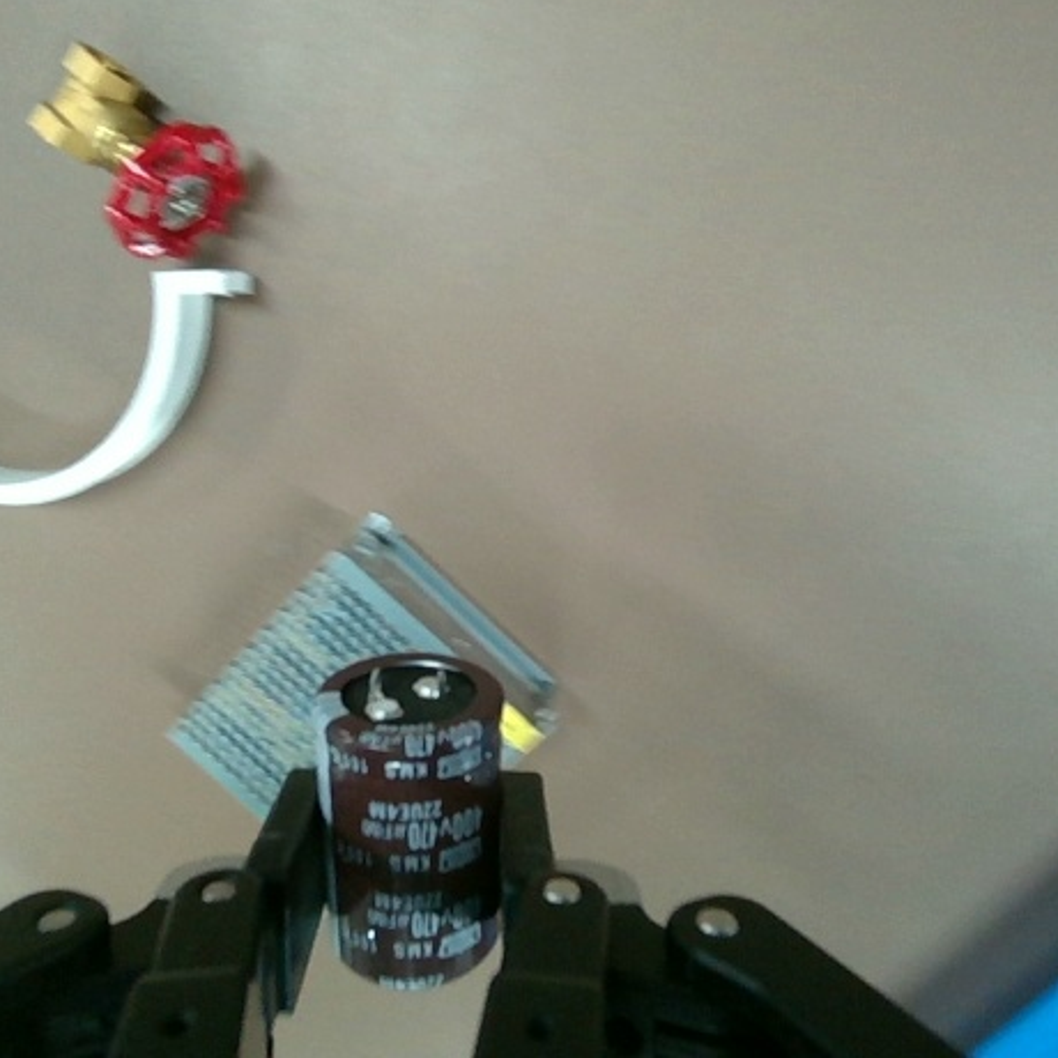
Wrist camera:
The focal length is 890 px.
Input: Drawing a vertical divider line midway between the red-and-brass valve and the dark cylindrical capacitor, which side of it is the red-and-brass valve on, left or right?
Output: Left.
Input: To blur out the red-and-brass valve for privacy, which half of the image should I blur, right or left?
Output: Left.
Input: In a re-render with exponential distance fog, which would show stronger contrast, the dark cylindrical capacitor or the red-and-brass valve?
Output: The dark cylindrical capacitor.
